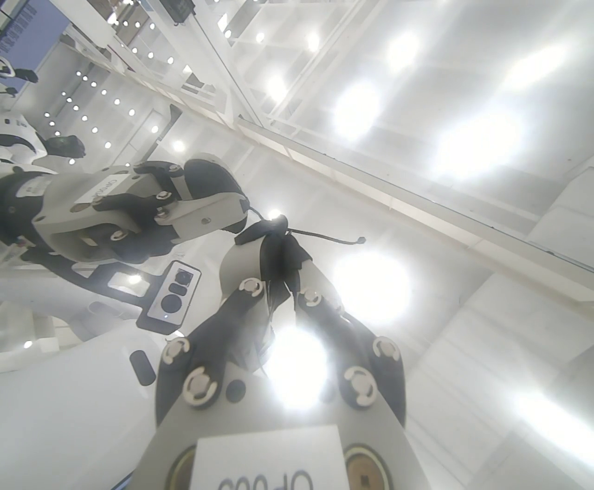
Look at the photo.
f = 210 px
camera depth of pixel column 318, row 203 (m): 3.4
pixel column 513, row 389 z distance from camera (m): 1.8
measured depth of pixel column 454, row 307 (m): 2.3
pixel column 230, row 95 vs pixel column 348, row 406 farther: pixel column 230, row 95
